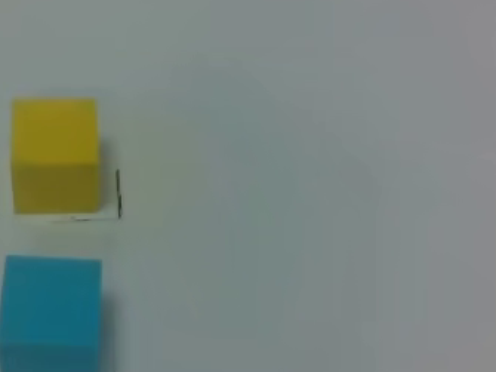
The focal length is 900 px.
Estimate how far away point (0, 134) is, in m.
0.474
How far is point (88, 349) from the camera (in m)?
0.361
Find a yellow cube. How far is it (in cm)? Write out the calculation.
Pixel: (54, 140)
Edges: (55, 100), (55, 212)
Apparent size = 212 - 100 = 112 px
Real size ~ 5.4 cm
Distance = focal length * real size / apparent size = 900 * 5.4 / 112 = 43.4 cm
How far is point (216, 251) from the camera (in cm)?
43.6
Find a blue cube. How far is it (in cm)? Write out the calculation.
Pixel: (51, 298)
Edges: (1, 319), (101, 324)
Apparent size = sqrt((101 - 1)**2 + (324 - 319)**2) = 100 px
Real size ~ 4.1 cm
Distance = focal length * real size / apparent size = 900 * 4.1 / 100 = 36.9 cm
